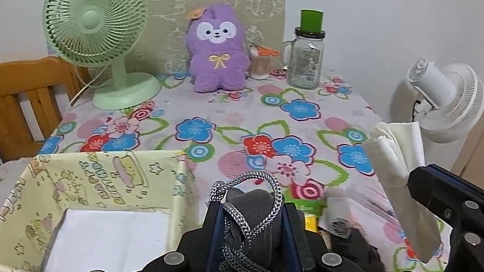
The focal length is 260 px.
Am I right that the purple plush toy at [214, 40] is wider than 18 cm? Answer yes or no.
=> No.
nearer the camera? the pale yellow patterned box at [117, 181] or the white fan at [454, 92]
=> pale yellow patterned box
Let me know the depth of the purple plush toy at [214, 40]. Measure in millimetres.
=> 554
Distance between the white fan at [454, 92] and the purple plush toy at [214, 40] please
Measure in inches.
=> 28.6
